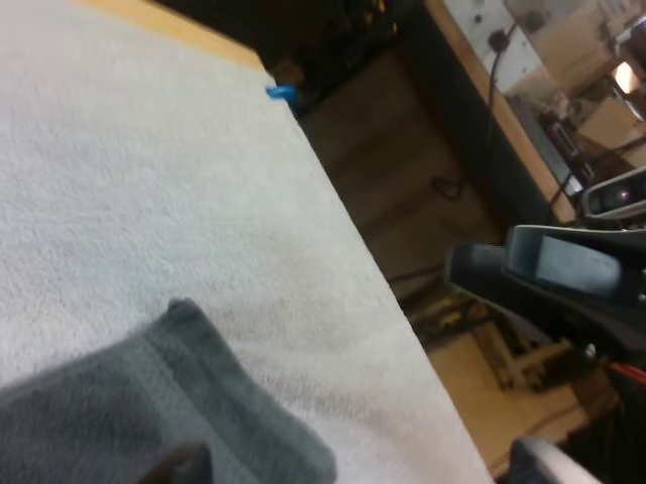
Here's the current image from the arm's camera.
### What's the distance to pixel (26,105) from the camera position, in centimeters? Round it. Tell me briefly.
Seen from the camera, pixel (26,105) lies at a depth of 31 cm.

### Pixel (21,463) — depth, in centimeters? Round it. Tell me briefly.
Pixel (21,463) has a depth from the camera of 22 cm.

### Along the viewing direction, how far away is pixel (162,366), in centimeters? Round it. Tell me briefly.
Pixel (162,366) sits 29 cm from the camera.

### What distance separates pixel (75,210) from the camera, in centimeters? Round it. Tell me briefly.
The distance between the lens and pixel (75,210) is 30 cm.

### In this picture, how far from the camera is pixel (357,209), in centimeters? Round it. Tell me briefly.
The distance between the lens and pixel (357,209) is 96 cm.

### Distance between pixel (227,126) and pixel (21,463) please
In centimeters, please. Round it. Tell me briefly.
A string stretched from pixel (227,126) to pixel (21,463) would measure 27 cm.

